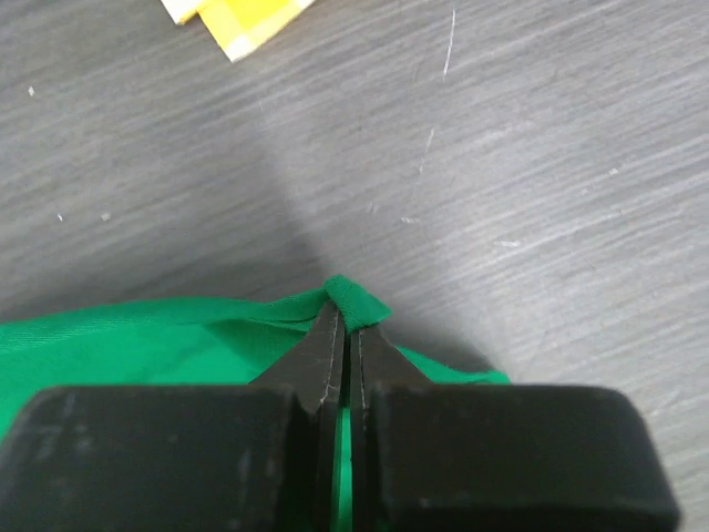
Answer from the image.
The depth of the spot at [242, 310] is 191 millimetres.
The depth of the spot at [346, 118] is 199 millimetres.
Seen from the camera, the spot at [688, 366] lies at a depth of 215 millimetres.
